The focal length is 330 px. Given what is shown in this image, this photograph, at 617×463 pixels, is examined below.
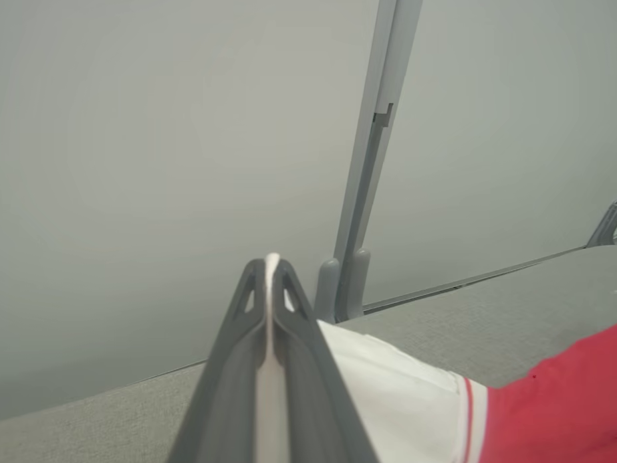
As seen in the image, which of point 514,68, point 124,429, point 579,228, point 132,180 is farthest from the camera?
point 579,228

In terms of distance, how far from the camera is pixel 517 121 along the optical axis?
2.173ft

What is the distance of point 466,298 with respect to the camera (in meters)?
0.360

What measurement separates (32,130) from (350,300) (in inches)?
21.93

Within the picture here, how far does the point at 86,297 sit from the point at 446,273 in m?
0.739

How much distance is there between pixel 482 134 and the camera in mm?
637

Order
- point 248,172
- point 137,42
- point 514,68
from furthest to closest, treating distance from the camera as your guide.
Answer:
point 514,68
point 248,172
point 137,42

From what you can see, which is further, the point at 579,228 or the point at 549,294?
the point at 579,228

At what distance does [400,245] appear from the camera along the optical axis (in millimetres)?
685

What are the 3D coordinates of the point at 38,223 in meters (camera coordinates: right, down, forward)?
(-0.301, -0.009, 0.334)

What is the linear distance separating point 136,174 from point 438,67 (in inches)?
18.31

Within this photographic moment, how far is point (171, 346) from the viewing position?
50.6 centimetres

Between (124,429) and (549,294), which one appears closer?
(124,429)

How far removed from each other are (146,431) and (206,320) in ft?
1.036

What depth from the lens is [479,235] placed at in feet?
2.600

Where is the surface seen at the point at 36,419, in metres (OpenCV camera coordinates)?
(-0.201, 0.140, 0.212)

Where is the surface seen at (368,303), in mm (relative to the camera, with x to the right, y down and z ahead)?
(130, 156, 723)

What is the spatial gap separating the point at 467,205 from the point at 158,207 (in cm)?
61.1

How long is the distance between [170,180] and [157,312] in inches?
8.08

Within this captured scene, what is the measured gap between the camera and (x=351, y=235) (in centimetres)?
61.5

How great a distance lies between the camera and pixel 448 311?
0.333m

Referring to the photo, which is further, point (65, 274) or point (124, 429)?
point (65, 274)

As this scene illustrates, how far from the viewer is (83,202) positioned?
349 millimetres
